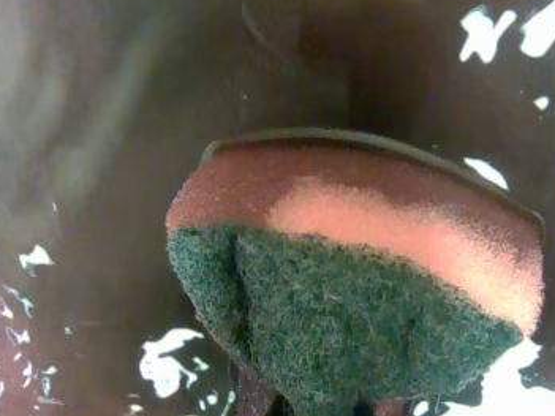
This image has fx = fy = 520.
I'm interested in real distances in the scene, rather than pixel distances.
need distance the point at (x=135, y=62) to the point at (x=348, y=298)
~5.6 cm.
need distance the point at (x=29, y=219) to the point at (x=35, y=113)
~2.1 cm.
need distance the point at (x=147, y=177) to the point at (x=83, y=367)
~4.4 cm.
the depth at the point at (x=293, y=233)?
~6.6 cm.
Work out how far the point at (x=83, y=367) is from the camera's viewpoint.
~10.9 cm.
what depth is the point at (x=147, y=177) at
~9.6 cm.
